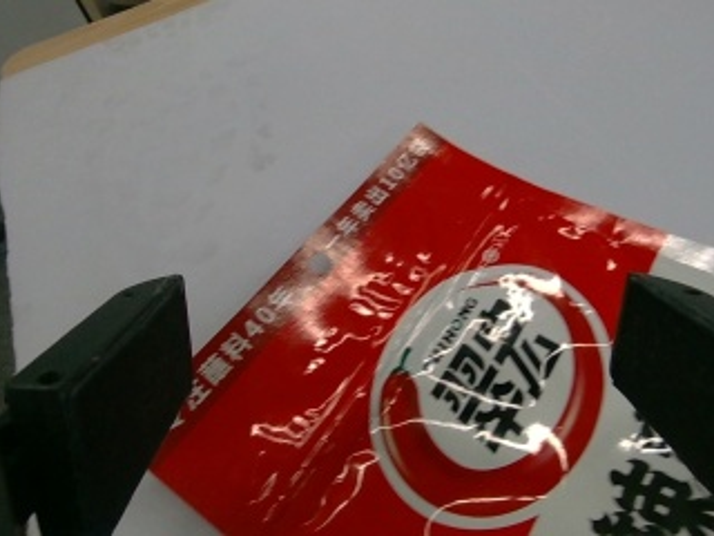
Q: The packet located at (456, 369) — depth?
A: Approx. 15.1 centimetres
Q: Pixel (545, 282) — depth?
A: Approx. 16.4 centimetres
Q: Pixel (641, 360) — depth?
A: Approx. 8.7 centimetres
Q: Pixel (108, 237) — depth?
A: Approx. 21.1 centimetres
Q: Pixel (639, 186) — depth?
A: Approx. 18.9 centimetres
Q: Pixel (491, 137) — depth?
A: Approx. 21.7 centimetres
